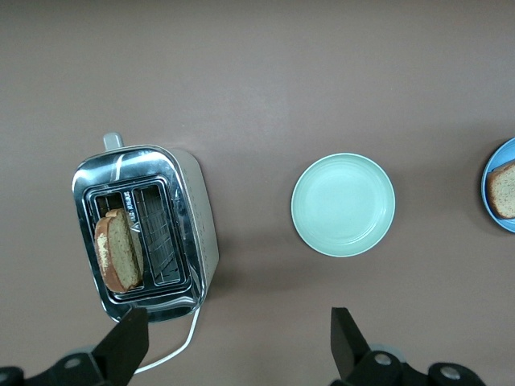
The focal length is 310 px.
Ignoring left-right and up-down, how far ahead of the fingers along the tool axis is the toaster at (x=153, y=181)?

Approx. 0.26 m.

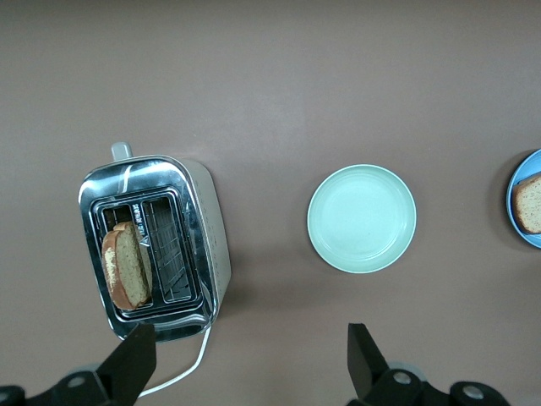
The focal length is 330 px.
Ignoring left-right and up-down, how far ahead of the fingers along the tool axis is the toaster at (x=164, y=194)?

Approx. 0.26 m.

